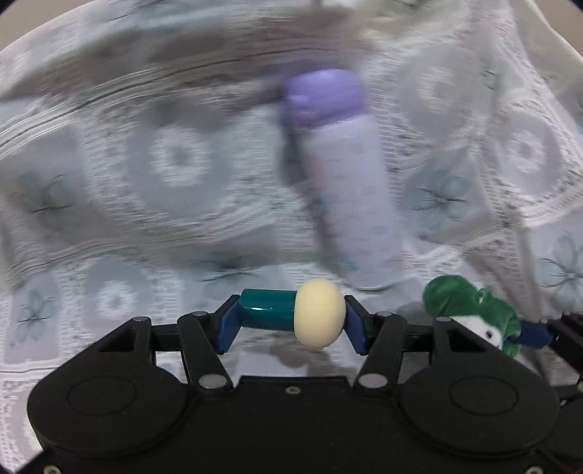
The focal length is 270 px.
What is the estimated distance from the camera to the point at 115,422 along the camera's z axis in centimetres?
3.9

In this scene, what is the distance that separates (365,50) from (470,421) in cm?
26.9

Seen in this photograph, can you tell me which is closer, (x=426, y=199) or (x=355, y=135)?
(x=355, y=135)

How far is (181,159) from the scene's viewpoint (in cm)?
19.2

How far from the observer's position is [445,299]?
158mm

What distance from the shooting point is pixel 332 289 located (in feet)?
0.43

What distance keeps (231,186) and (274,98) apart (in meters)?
0.08

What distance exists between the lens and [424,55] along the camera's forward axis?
188 millimetres

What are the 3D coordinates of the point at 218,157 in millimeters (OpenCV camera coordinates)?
(-61, -65, 206)

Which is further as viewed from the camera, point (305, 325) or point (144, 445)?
point (305, 325)

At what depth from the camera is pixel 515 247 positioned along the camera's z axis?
19.1 centimetres

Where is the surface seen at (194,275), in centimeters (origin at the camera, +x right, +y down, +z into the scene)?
(-9.7, 3.6, 24.9)

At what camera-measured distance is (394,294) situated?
0.24 meters

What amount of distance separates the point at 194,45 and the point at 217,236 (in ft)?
0.51

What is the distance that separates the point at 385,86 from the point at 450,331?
21.5 centimetres

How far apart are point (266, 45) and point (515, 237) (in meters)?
0.27

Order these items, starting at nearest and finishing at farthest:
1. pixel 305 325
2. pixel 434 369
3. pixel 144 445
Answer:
pixel 144 445
pixel 434 369
pixel 305 325

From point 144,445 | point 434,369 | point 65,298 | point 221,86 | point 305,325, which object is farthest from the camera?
point 65,298

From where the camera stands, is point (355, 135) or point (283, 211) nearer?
point (355, 135)

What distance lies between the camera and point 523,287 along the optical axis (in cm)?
18.6

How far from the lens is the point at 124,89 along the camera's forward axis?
0.479 ft

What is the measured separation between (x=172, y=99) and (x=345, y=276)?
212 mm

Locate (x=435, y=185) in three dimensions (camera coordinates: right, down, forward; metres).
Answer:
(0.158, -0.059, 0.270)
